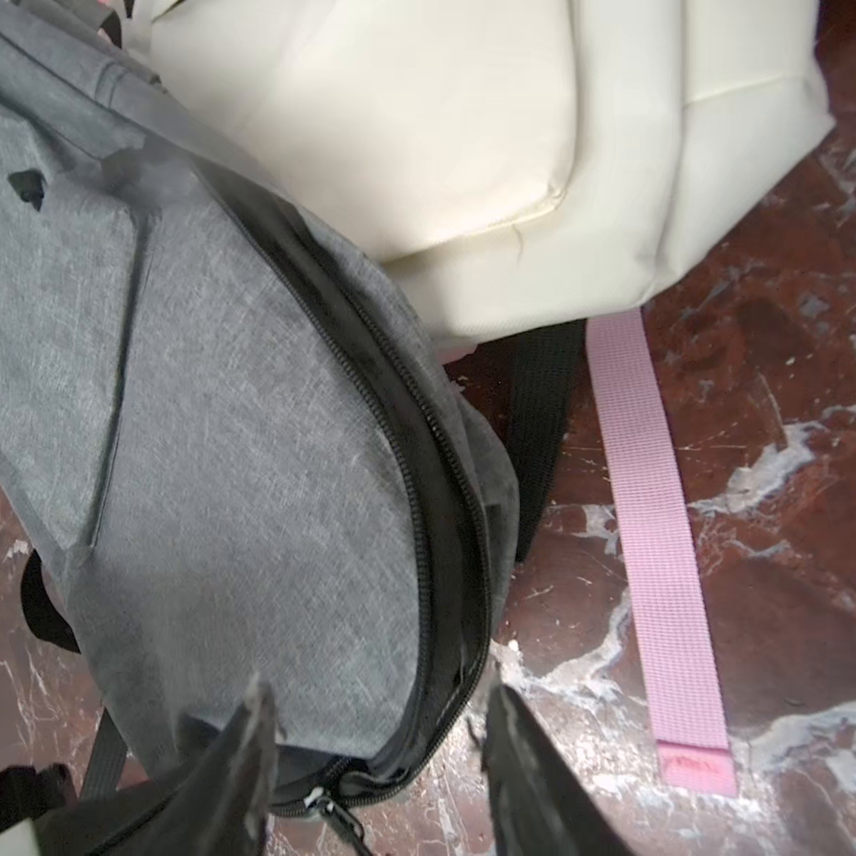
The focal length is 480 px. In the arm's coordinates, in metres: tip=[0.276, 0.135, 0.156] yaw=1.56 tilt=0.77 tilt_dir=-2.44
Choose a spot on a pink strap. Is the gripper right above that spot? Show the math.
Pink strap: pixel (667, 610)
Going straight down, the gripper lands at: (492, 622)
Error right in the image: about 0.044 m
Error up in the image: about -0.008 m, ignoring height (the point only appears above the landing spot because of the viewpoint)
Image right, in the arm's axes = (cos(yaw), sin(yaw)) = (cos(1.56), sin(1.56)) = (0.011, 1.000)
Image up, in the arm's axes = (-sin(yaw), cos(yaw)) = (-1.000, 0.011)
Move = error right * image right + error up * image up = 0.044 * (0.011, 1.000) + (-0.008) * (-1.000, 0.011) = (0.008, 0.044) m
New position = tip + move = (0.276, 0.135) + (0.008, 0.044) = (0.284, 0.179) m
Length of the move = sqrt(0.008^2 + 0.044^2) = 0.045 m
Lined up (within 0.02 m)? 0.045 >= 0.02, so no
